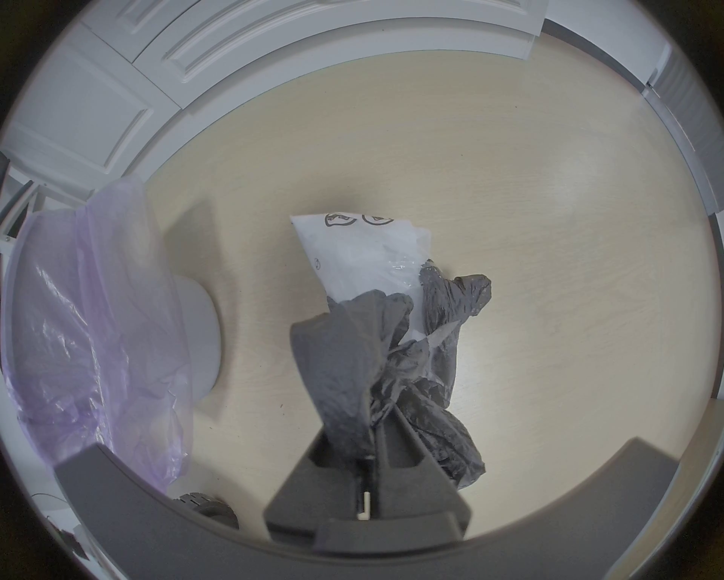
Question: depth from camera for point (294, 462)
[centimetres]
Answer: That's 18.0cm.

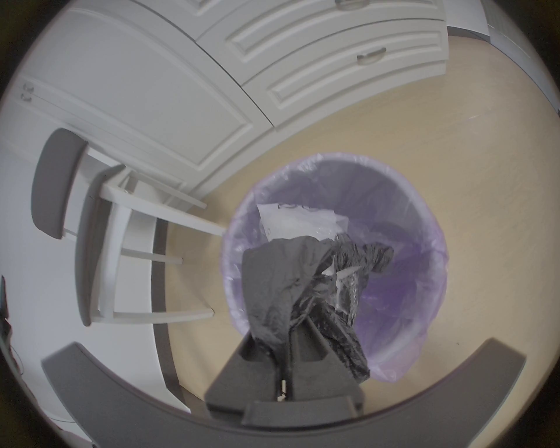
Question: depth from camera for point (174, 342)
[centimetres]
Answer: That's 60.7cm.

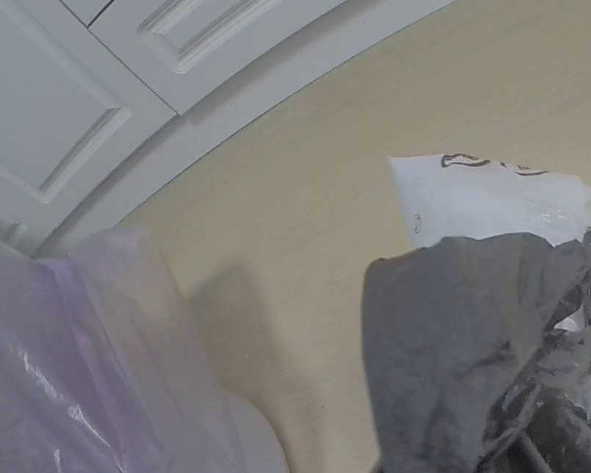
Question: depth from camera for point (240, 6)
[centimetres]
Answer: That's 45.6cm.

